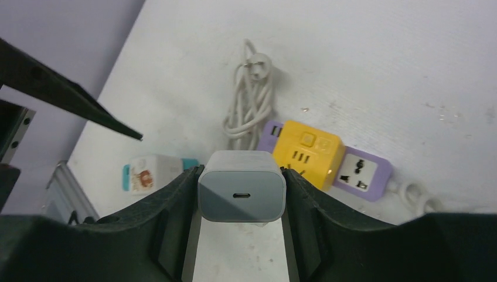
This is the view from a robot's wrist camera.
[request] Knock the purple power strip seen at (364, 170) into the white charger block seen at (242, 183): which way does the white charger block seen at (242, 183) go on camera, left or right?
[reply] Left
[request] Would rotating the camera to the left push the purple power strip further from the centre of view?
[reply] Yes
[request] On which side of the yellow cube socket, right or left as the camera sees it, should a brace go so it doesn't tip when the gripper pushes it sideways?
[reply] Right
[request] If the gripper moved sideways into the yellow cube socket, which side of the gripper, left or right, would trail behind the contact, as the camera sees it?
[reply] Left
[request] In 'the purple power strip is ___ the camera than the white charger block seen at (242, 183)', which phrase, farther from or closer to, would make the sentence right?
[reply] Farther from
